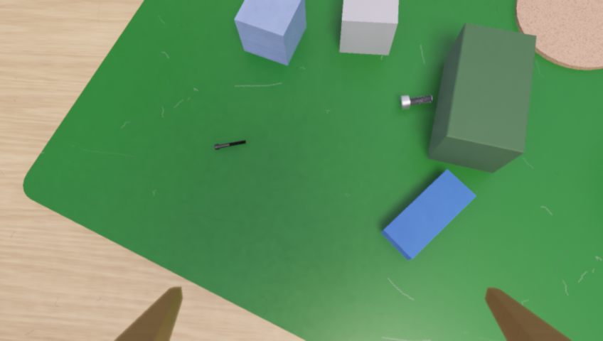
more distant: the bolt seen at (228, 144) or the box seen at (483, 99) ... bolt
the block seen at (368, 26) depth (centimeters) ... 28.7
pixel (150, 204)-pixel (130, 15) closer to camera ... pixel (150, 204)
true distance the block seen at (368, 26) to the bolt seen at (228, 144) (centimeters) ... 13.7
